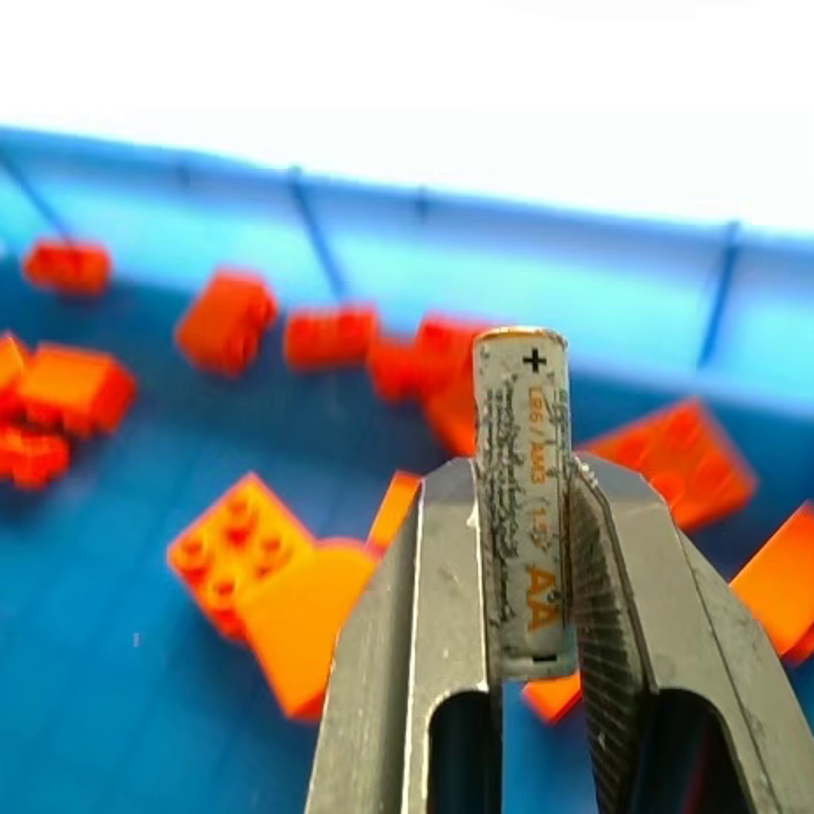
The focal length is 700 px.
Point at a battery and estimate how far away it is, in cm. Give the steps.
Position in the image: (523, 501)
Edge pixels: (522, 327), (525, 679)
Apparent size = √((525 − 522)² + (679 − 327)²) = 352 px
Physical size ≈ 4.7 cm
Depth = focal length × physical size ÷ apparent size = 700 × 4.7 ÷ 352 = 9.3 cm
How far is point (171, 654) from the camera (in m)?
0.185
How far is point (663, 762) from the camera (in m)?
0.062
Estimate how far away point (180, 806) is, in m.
0.167
